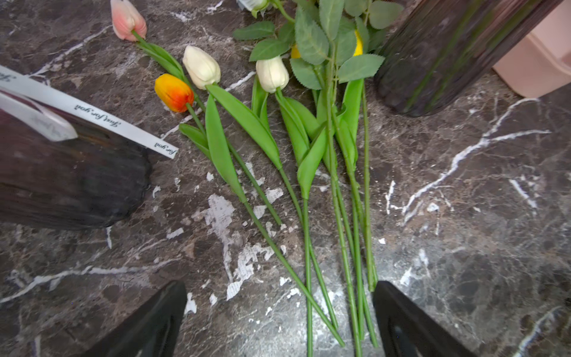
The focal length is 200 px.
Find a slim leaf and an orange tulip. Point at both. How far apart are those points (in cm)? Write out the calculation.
Slim leaf: at (361, 66), depth: about 22.8 cm
Orange tulip: at (173, 91), depth: about 22.1 cm
Difference across the image: about 21.3 cm
Depth difference = 22.8 - 22.1 = 0.7 cm
Distance = sqrt(difference across the image^2 + depth difference^2) = sqrt(21.3^2 + 0.7^2) = 21.3 cm
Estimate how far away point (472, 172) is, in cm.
24.3
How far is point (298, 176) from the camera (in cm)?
22.2
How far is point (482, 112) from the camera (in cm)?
26.0
